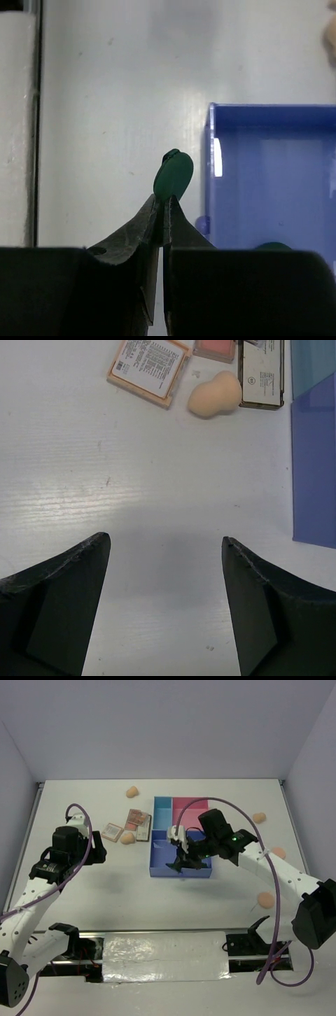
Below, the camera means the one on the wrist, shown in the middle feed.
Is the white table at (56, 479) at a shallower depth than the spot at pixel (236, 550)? No
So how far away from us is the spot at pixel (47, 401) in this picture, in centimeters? I'd say 27.8 cm.
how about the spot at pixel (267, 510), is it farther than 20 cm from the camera Yes
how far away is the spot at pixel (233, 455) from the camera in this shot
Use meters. About 0.309 m from the camera.
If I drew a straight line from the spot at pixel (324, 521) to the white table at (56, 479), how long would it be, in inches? Somewhere around 10.6 in.
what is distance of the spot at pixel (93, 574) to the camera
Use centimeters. Around 12.5 cm.
